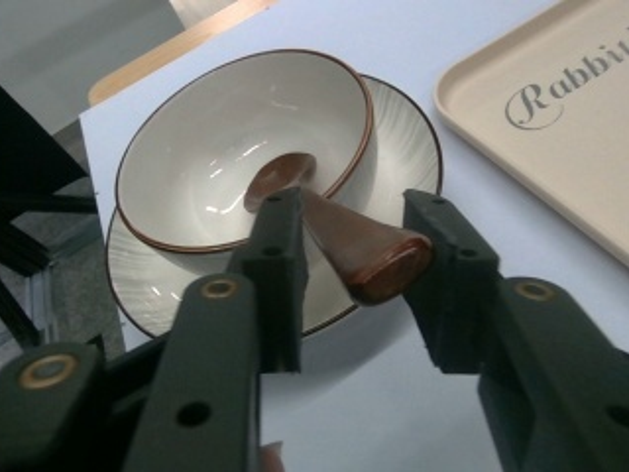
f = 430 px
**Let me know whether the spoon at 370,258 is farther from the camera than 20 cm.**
No.

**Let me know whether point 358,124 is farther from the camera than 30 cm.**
No.

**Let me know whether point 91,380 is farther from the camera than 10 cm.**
No.

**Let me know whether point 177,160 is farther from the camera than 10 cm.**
Yes.

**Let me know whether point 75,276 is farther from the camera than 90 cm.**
Yes.

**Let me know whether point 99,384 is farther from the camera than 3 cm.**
Yes.

